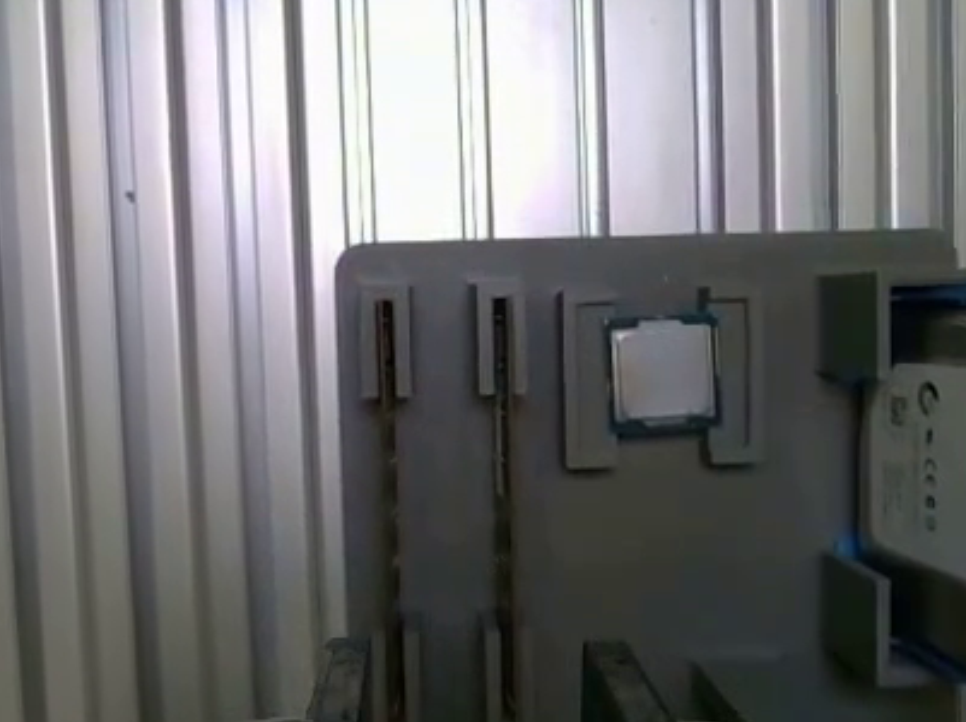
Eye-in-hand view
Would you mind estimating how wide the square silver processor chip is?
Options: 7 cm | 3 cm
3 cm
